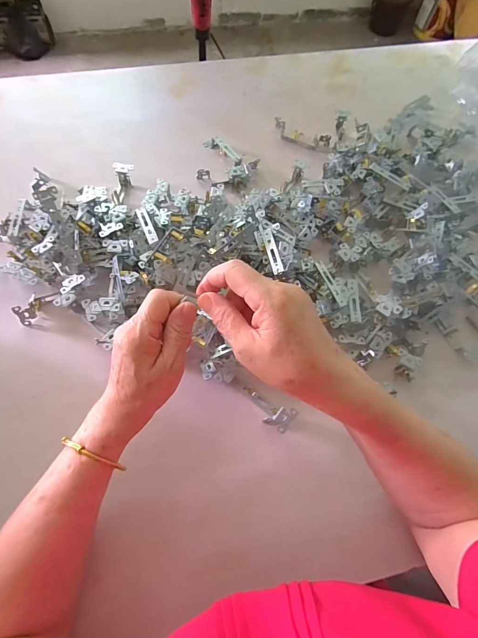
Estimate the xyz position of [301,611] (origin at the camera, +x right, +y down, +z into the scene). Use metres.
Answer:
(0.046, 0.214, 0.250)

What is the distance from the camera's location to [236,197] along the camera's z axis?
22.24 inches

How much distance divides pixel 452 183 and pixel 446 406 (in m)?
0.377

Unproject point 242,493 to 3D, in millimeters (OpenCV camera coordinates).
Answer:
(5, 205, 402)

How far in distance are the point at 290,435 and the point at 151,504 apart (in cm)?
18.1

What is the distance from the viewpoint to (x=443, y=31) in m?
2.097

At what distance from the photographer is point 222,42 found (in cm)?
226.3

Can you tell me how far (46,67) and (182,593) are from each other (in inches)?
98.22

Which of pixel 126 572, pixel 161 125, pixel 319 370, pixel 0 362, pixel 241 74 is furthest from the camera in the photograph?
pixel 241 74

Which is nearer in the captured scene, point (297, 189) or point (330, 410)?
point (330, 410)

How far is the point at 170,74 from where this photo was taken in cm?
70.1

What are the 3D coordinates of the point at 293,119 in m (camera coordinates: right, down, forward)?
(0.100, -0.369, 0.635)

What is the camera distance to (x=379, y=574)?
0.375 m

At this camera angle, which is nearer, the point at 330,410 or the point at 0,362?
the point at 330,410

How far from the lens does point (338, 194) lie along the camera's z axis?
55.5 centimetres

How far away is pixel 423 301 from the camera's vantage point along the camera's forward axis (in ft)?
1.601

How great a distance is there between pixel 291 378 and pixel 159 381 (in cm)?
12.0

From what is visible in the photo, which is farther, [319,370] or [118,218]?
[118,218]

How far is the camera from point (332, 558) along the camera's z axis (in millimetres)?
384

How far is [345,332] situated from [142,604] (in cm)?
37.8

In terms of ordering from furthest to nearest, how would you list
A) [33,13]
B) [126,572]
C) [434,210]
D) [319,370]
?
[33,13] → [434,210] → [126,572] → [319,370]

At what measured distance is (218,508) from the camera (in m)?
0.399

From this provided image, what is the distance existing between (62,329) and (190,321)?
0.248m
